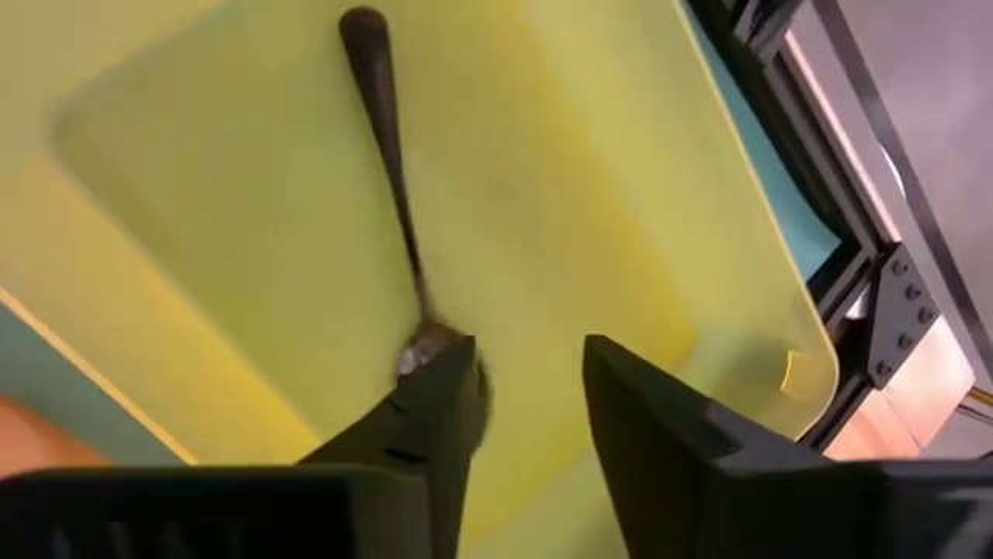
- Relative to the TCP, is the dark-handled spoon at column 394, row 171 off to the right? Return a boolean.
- False
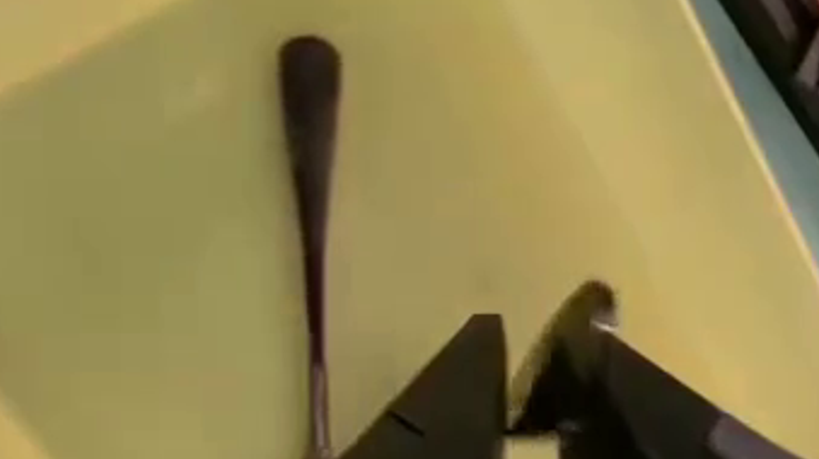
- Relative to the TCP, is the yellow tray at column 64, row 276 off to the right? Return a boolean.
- False
